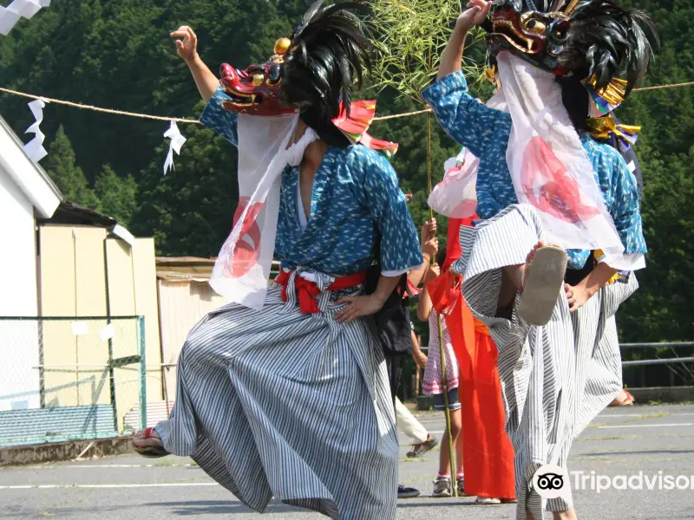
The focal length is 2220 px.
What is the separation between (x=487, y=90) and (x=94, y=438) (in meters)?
9.91

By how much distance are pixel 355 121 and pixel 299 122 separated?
0.82 ft

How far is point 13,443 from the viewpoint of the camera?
2209 centimetres

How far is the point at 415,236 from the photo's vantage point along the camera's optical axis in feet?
31.3

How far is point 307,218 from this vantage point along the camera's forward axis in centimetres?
963

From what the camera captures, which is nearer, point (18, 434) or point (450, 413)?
point (450, 413)

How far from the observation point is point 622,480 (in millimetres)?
13638

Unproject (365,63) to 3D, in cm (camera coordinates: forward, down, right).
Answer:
(998, -88, 8)

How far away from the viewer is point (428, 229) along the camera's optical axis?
12.9 m

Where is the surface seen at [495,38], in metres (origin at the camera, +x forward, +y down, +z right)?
(9.45, -0.94, 0.63)

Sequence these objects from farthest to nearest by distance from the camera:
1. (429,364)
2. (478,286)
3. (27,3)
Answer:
1. (429,364)
2. (27,3)
3. (478,286)

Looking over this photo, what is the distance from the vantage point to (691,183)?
7398 cm

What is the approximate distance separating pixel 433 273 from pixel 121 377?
14.1 m

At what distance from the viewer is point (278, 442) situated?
918 cm

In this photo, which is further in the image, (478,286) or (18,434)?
(18,434)

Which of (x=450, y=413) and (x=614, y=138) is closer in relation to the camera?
(x=614, y=138)

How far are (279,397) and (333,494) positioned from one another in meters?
0.46

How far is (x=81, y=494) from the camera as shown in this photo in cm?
1501

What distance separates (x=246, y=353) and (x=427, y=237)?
11.7 feet

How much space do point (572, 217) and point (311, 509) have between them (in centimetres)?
165

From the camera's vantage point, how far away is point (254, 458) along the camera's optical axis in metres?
9.40

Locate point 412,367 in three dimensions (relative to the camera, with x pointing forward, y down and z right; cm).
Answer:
(7504, 362, 222)

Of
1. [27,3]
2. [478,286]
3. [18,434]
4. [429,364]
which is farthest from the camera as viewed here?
[18,434]
